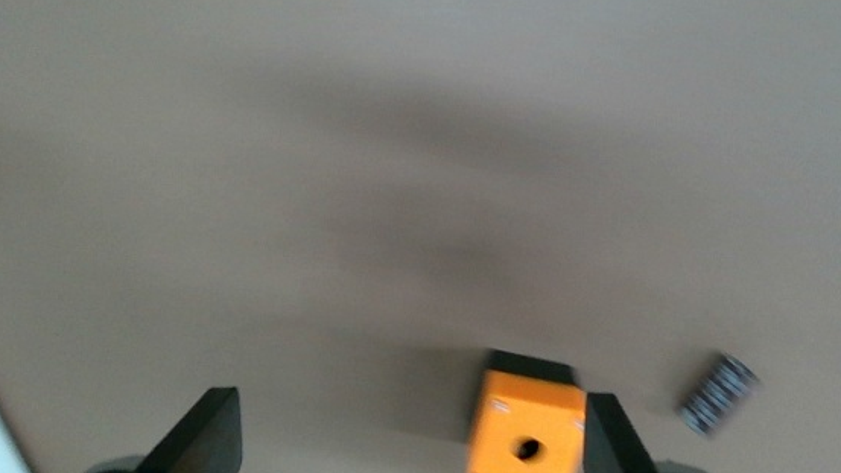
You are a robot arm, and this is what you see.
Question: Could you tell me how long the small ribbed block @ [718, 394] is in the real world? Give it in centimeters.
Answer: 6.4

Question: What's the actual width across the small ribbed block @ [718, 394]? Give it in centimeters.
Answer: 3.2

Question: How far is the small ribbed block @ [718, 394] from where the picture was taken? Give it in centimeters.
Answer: 45.6

